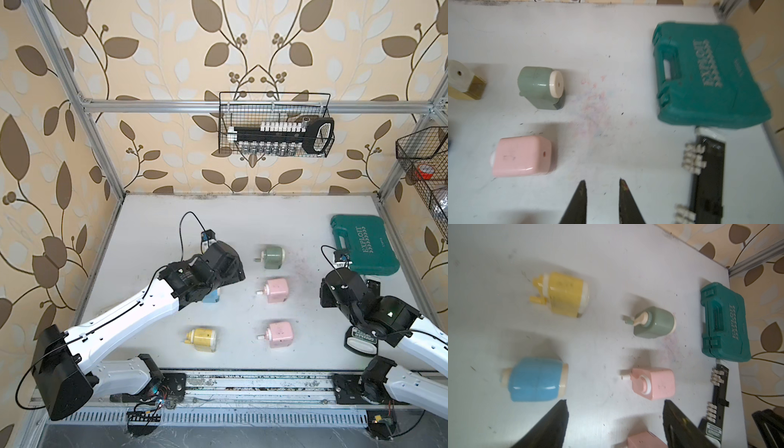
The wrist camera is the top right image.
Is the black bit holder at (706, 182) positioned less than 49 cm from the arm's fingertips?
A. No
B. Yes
B. Yes
